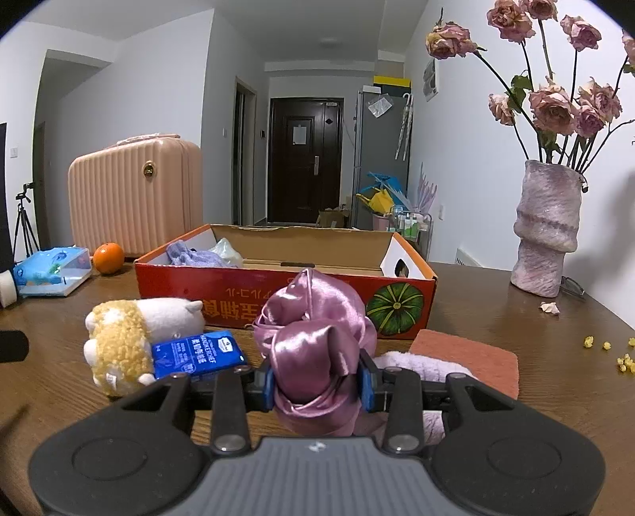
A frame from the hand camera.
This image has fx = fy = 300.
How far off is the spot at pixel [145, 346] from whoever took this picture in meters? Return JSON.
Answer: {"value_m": 0.20}
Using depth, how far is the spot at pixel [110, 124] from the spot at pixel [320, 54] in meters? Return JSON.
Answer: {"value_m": 2.99}
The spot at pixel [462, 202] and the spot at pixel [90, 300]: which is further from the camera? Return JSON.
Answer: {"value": "spot at pixel [462, 202]"}
